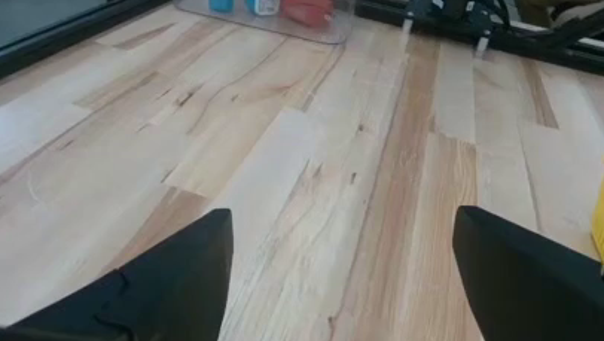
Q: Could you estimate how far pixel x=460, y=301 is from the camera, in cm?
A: 29 centimetres
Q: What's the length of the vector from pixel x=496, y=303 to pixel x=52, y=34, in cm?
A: 50 centimetres
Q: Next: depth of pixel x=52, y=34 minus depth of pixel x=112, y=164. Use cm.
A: 13 centimetres
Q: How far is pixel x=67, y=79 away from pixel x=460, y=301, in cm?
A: 37 centimetres
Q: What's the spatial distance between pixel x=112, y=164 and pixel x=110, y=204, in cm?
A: 4 centimetres
